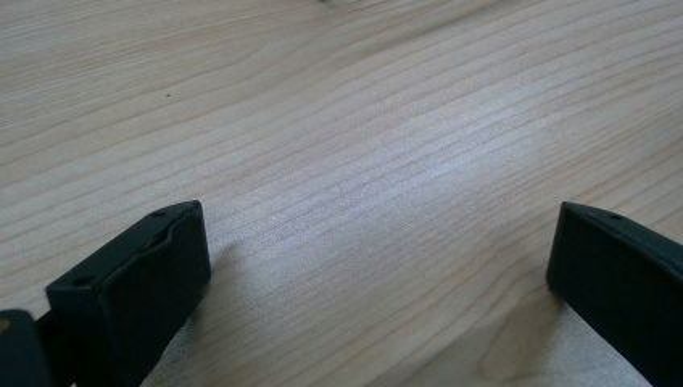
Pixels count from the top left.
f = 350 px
the surface at (498, 279) depth from viewpoint: 9.8 centimetres
the surface at (371, 23) or the surface at (447, 237) nearer camera: The surface at (447, 237)
the surface at (432, 113) vs the surface at (593, 268) depth delta: 5.0 centimetres
farther from camera (the surface at (571, 89) vs the surface at (445, 363)): The surface at (571, 89)
